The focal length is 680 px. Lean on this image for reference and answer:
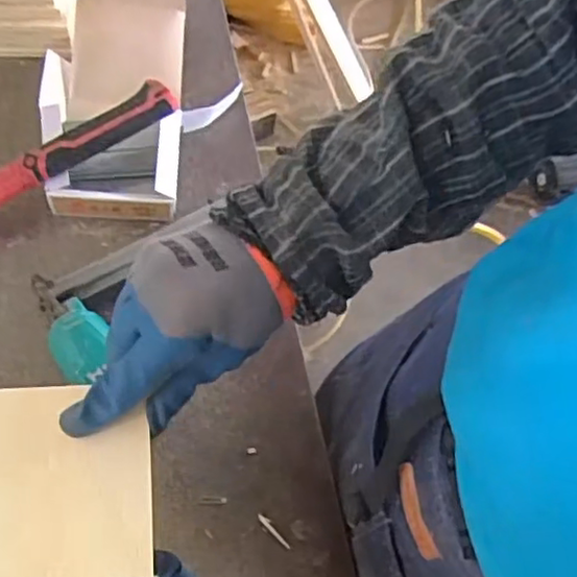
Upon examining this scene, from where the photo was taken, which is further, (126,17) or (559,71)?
(126,17)

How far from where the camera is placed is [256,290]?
0.374m

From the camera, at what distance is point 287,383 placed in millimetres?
613

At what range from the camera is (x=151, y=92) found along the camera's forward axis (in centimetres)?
66.8

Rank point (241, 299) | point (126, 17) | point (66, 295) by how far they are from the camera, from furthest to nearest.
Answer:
point (126, 17)
point (66, 295)
point (241, 299)

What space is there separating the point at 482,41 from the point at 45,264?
0.438m

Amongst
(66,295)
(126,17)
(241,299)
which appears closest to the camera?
(241,299)

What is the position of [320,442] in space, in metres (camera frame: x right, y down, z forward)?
(0.028, 0.143, 0.607)

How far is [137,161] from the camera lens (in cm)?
69.7

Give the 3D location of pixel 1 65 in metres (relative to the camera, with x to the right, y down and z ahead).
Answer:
(-0.323, -0.244, 0.772)

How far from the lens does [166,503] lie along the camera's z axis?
54.2cm

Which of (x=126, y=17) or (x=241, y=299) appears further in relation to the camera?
(x=126, y=17)

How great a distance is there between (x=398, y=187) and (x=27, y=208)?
430 millimetres

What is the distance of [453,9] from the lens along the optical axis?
0.407 metres

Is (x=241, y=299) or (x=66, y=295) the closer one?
(x=241, y=299)

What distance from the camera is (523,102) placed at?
0.388m

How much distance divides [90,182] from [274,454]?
0.324 metres

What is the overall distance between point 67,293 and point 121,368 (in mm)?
249

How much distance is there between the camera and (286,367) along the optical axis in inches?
24.22

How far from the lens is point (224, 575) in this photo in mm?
522

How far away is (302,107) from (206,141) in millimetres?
1137

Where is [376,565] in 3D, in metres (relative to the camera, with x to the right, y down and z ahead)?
(0.065, 0.210, 0.493)

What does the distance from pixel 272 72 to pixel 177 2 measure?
1.112 m
